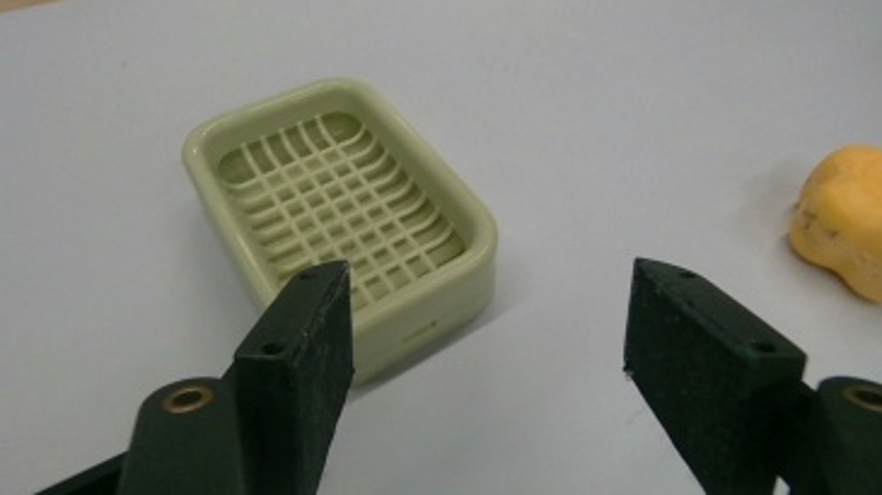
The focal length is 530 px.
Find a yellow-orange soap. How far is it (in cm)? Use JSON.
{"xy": [871, 213], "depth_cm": 18.9}
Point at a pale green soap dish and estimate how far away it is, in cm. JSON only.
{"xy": [327, 187], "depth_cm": 21.4}
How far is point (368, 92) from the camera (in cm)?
22.6
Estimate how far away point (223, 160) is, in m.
0.217
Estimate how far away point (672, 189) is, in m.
0.241
